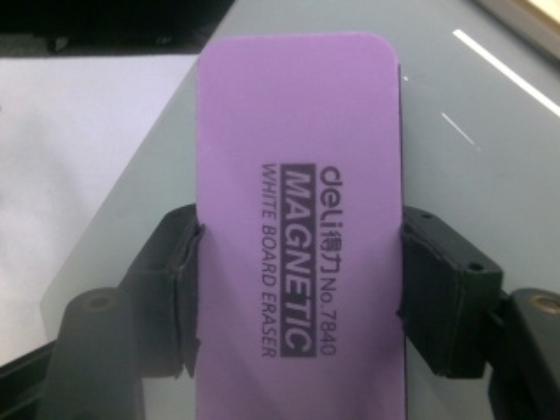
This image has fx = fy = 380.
From the purple eraser @ <298, 217> to the spot at <378, 382> it is 4.1 centimetres.
Seen from the camera, the purple eraser @ <298, 217> lies at a depth of 8.7 centimetres.
In the comparison between the spot at <179, 128> and the spot at <205, 305>, the closer to the camera is the spot at <205, 305>.
The vector from the spot at <359, 116> to the spot at <475, 18> has a length of 5.1 centimetres.
The spot at <417, 203> has a depth from the camera of 11.6 centimetres.
As the crow flies, the spot at <417, 203> to the spot at <205, 305> is 6.9 centimetres.
Seen from the camera, the spot at <359, 116> lies at a depth of 8.7 centimetres.
Taking depth into account, the spot at <179, 128> and the spot at <340, 67> are 10.3 centimetres apart.
